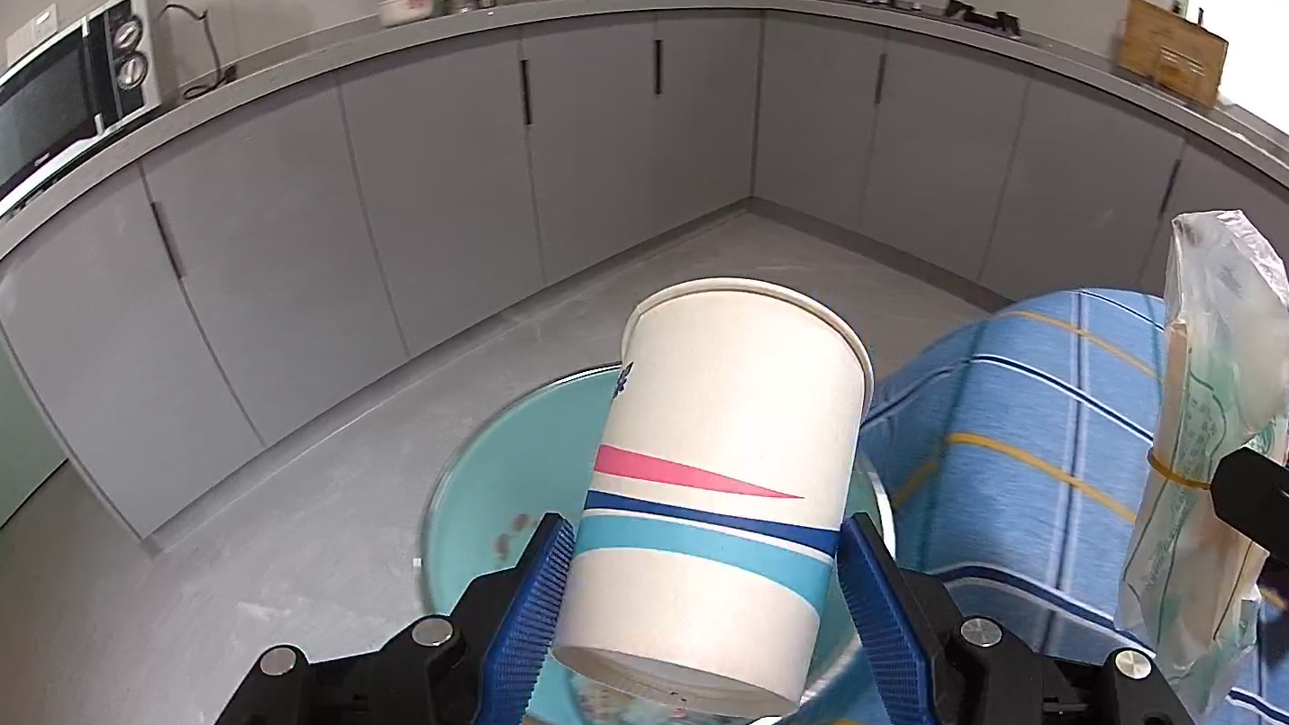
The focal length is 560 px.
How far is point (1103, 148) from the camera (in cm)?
99.9
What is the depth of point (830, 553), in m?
0.109
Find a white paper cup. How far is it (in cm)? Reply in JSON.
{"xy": [710, 524], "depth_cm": 9.8}
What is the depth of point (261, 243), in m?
0.730
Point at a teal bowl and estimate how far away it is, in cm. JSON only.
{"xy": [524, 467], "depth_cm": 31.5}
